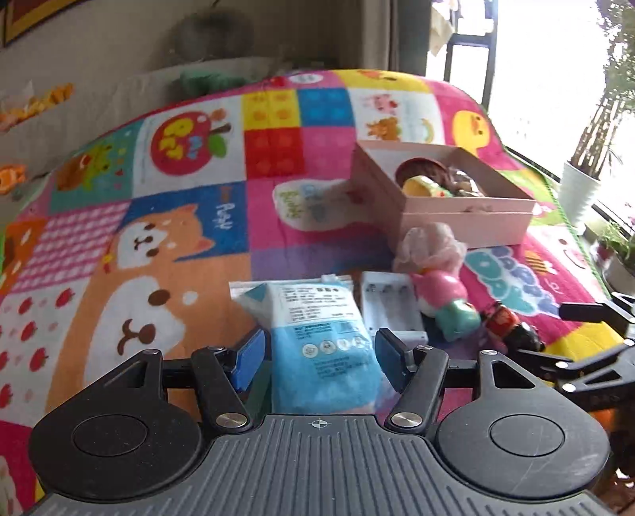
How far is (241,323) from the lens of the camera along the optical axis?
23.2 centimetres

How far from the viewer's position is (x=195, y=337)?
0.22 metres

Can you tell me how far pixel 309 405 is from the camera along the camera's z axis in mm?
108

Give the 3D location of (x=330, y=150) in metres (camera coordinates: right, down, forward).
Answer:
(0.020, -0.191, 0.481)

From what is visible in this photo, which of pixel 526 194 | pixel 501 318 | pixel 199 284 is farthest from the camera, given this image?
pixel 526 194

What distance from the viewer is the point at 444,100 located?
1.747 ft

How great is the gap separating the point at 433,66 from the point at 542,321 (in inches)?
139.33

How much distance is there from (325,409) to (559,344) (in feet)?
0.82

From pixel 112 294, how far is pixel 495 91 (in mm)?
3034

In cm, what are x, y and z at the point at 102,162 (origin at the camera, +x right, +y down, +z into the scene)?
(-38.5, -17.8, 40.3)

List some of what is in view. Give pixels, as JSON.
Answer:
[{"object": "white potted plant", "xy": [579, 190]}]

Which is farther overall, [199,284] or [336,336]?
[199,284]

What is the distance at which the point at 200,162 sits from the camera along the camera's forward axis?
43.8 cm

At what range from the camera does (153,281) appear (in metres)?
0.27

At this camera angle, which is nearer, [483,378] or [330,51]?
[483,378]

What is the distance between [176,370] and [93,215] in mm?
459

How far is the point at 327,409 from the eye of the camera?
11.0 cm

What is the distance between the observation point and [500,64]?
6.055ft
